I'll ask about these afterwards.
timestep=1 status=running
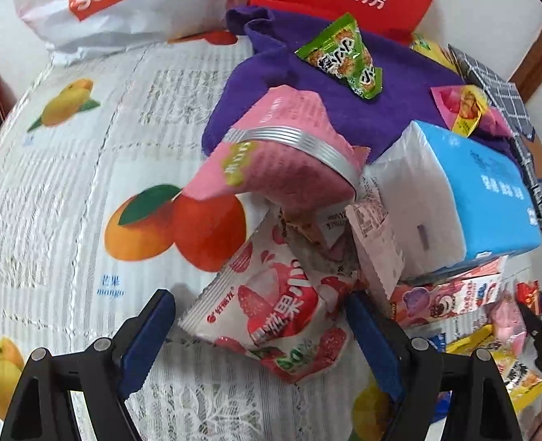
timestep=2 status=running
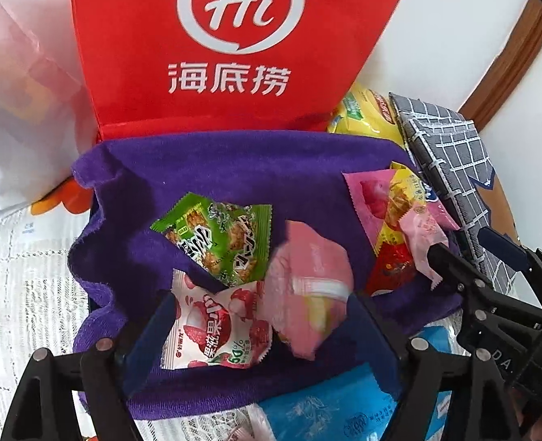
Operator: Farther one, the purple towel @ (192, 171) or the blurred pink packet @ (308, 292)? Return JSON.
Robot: {"result": "purple towel"}
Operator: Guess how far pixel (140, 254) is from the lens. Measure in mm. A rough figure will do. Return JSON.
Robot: {"result_mm": 170}
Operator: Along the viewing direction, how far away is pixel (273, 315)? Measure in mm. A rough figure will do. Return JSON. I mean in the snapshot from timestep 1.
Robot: {"result_mm": 96}
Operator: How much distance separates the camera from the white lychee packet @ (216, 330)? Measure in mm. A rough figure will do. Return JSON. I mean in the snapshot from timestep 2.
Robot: {"result_mm": 138}
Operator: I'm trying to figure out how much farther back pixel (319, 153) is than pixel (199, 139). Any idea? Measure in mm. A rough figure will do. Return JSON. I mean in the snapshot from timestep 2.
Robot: {"result_mm": 51}
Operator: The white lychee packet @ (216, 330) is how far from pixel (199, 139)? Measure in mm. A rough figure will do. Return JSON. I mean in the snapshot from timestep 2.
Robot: {"result_mm": 153}
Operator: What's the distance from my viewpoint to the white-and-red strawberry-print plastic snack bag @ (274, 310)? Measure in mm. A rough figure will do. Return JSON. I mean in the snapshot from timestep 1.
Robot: {"result_mm": 97}
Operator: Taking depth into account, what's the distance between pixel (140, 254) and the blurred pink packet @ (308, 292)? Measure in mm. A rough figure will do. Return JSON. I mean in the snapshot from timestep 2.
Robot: {"result_mm": 128}
